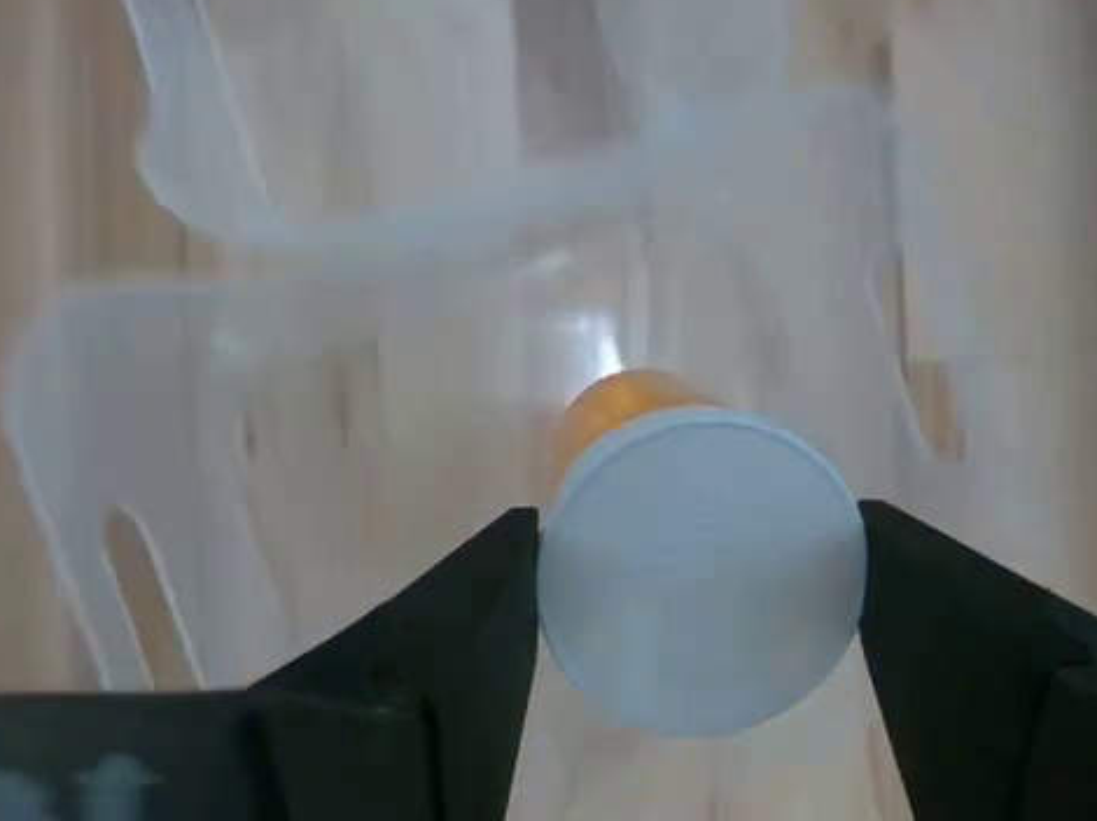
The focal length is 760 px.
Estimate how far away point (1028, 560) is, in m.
0.269
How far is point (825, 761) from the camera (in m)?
0.252
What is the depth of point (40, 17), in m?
0.211
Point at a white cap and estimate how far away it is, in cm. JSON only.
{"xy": [701, 565], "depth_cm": 9.9}
